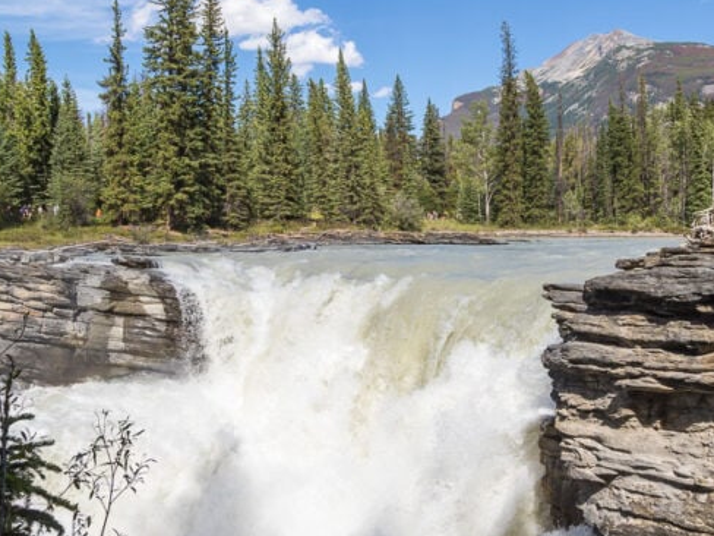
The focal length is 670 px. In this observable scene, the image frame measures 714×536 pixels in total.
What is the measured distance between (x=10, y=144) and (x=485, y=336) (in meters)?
43.7

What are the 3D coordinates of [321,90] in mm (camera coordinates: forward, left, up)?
(78904, 4082, 20771)

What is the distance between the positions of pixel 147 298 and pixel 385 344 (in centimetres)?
729

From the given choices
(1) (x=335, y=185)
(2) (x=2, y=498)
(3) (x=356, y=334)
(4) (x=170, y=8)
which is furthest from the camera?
(1) (x=335, y=185)

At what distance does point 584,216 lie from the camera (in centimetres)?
6121

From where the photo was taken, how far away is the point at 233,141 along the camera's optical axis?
46.1 metres

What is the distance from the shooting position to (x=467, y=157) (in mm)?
65448

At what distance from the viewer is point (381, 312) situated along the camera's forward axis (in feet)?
52.1

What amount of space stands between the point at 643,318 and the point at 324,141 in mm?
47138

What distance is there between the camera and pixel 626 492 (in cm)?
864

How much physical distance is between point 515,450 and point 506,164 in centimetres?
4867

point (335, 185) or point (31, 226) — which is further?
point (335, 185)

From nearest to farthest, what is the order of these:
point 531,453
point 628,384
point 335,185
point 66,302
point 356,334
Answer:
point 628,384 → point 531,453 → point 356,334 → point 66,302 → point 335,185

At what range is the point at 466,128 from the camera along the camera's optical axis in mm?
66201

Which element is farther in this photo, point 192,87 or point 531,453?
point 192,87

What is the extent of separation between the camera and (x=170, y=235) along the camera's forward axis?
3943cm

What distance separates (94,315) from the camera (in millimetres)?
18647

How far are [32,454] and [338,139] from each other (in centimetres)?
5129

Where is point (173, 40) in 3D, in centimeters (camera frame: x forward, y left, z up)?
(4158, 1108, 1382)

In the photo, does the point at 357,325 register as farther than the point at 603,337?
Yes

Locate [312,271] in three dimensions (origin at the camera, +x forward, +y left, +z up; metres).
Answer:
(20.50, 1.33, -0.11)

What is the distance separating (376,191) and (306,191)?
665 cm

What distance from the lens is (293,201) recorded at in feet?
159
